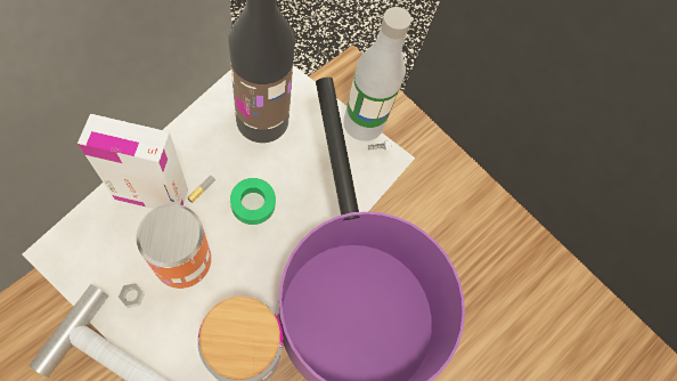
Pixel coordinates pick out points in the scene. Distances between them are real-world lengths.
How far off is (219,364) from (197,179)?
0.295 m

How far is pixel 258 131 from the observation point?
2.514 feet

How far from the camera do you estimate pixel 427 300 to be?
0.734 meters

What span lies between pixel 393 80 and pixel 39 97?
66.2 centimetres

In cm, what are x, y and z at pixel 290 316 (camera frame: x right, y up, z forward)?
(-6.1, -15.6, 70.6)

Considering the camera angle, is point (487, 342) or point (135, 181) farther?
point (487, 342)

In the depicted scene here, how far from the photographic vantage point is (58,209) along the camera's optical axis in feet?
4.232

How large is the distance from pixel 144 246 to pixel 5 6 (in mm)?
459

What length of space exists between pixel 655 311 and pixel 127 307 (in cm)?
97.7

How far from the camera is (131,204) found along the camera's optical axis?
2.427ft

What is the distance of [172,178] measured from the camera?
2.175 ft

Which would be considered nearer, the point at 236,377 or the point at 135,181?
the point at 236,377

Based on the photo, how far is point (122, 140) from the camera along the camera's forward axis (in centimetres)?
59.5

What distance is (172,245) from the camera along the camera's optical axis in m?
0.614

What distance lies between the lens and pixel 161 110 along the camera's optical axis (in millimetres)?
1286

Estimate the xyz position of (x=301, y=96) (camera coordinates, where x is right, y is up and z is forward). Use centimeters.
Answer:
(-5.5, 13.9, 83.3)

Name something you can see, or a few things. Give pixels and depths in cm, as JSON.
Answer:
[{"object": "bottle", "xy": [377, 79], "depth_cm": 68.1}, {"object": "box", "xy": [135, 162], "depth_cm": 60.5}, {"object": "can", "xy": [174, 245], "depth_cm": 61.5}, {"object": "nut", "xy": [136, 300], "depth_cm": 68.1}]

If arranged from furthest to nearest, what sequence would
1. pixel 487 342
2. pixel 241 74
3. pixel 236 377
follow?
pixel 487 342 > pixel 241 74 > pixel 236 377
